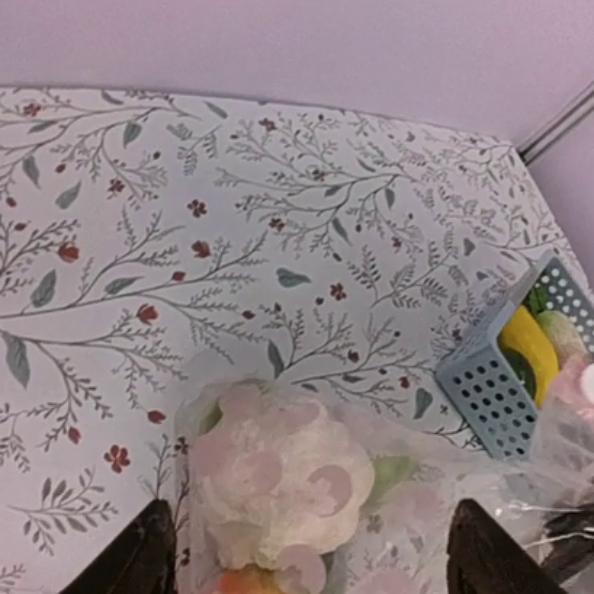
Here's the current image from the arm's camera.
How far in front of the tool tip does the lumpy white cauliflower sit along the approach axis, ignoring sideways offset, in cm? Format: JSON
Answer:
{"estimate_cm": 10.8}
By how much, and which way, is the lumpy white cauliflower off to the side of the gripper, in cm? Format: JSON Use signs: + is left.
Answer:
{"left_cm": 1.6}
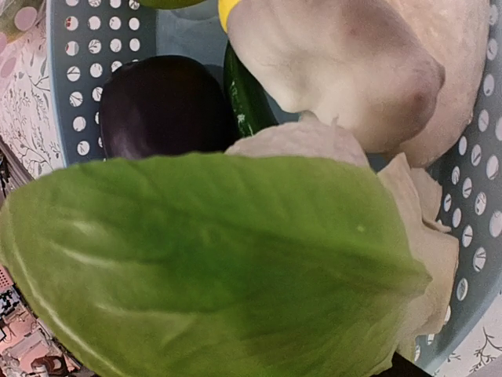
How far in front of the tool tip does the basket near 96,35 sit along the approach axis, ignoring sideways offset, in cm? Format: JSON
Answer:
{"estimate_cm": 8.7}
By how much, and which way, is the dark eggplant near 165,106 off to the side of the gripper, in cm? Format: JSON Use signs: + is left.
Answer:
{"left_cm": 4.0}
